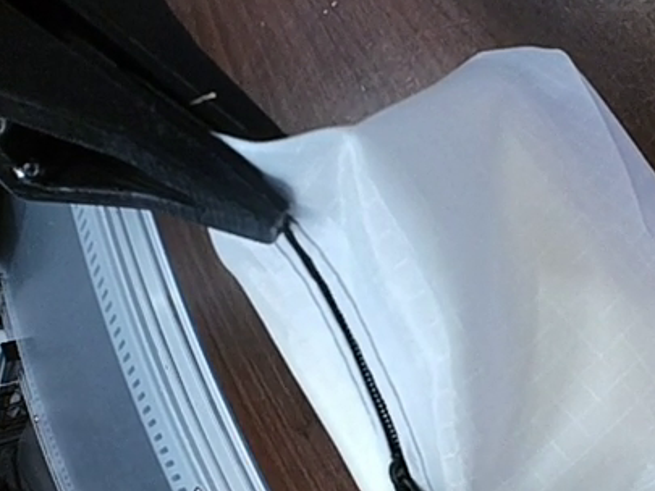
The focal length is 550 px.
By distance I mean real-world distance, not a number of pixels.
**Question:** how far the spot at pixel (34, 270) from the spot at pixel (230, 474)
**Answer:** About 39.4 cm

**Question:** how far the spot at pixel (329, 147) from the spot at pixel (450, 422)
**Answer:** About 4.7 cm

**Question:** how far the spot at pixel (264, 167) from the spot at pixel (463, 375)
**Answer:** About 4.8 cm

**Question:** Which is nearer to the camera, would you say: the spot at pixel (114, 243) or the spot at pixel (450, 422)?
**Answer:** The spot at pixel (450, 422)

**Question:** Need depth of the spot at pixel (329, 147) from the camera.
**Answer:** About 8.6 cm

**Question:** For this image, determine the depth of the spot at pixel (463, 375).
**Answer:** About 7.9 cm

